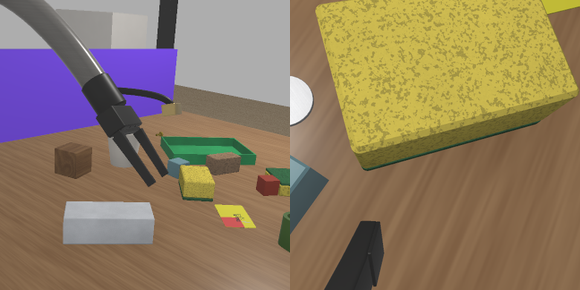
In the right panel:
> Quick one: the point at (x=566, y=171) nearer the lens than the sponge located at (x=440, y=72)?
no
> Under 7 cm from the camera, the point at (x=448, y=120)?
no
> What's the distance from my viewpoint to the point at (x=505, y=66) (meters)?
Roughly 0.119 m from the viewpoint.
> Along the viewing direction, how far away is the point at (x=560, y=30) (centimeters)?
Close to 17.5 cm.
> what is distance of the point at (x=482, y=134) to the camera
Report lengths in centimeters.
I'd say 14.0 cm.
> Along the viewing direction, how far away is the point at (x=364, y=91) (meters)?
I'd say 0.109 m.
